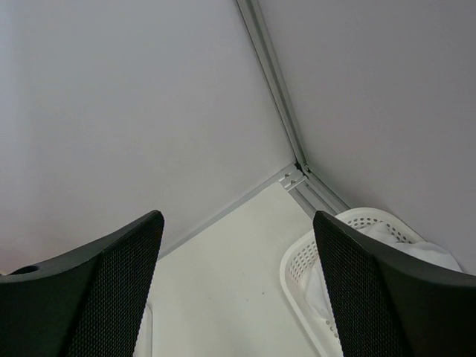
Input: how far from the basket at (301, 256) are the gripper tips right now
Use m.
Output: 0.438 m
